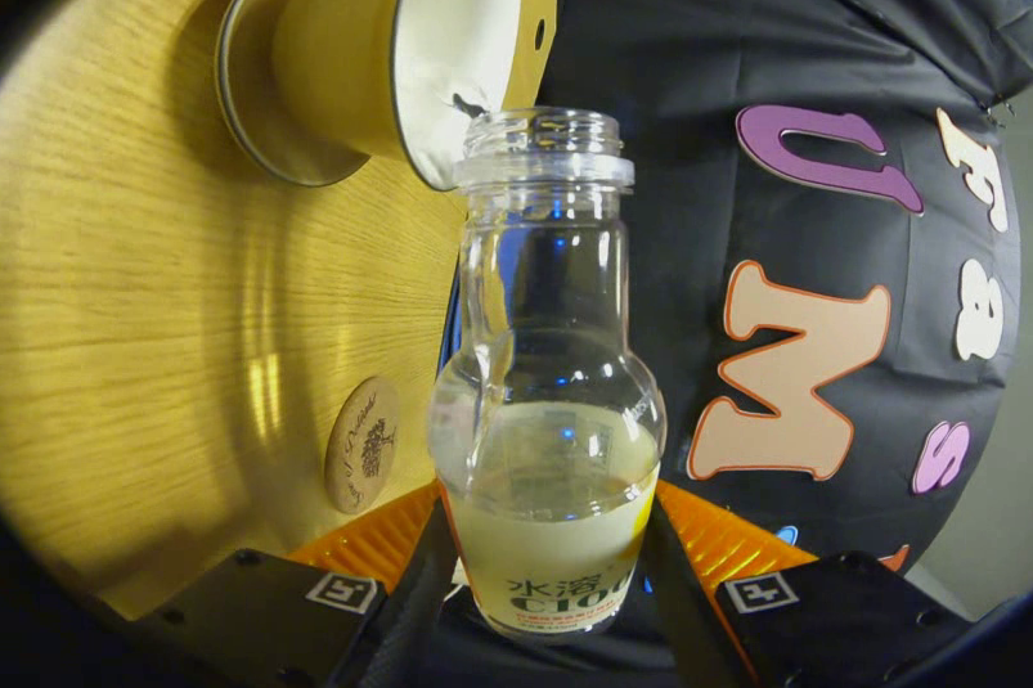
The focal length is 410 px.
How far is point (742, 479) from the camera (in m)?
0.55
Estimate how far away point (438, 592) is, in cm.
8.7
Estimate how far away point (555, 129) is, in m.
0.08
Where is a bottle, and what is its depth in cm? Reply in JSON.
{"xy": [546, 407], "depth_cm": 8.8}
